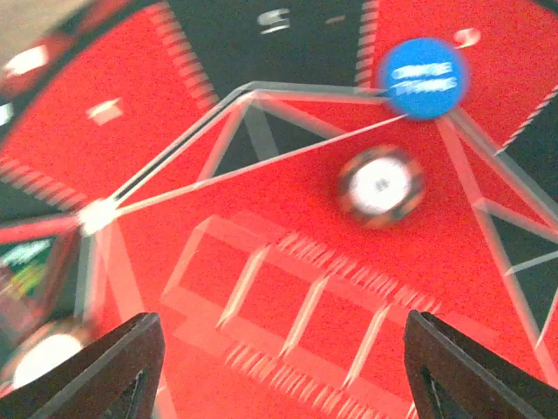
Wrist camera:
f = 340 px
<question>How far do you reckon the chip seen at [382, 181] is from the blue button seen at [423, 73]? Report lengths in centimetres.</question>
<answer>7.3 centimetres</answer>
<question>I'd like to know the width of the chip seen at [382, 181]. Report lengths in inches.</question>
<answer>1.9 inches</answer>
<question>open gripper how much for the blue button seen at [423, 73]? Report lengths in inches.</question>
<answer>2.0 inches</answer>
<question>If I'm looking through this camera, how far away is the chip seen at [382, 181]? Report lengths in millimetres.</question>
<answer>174 millimetres</answer>
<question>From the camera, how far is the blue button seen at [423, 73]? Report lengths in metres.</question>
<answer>0.194 metres</answer>
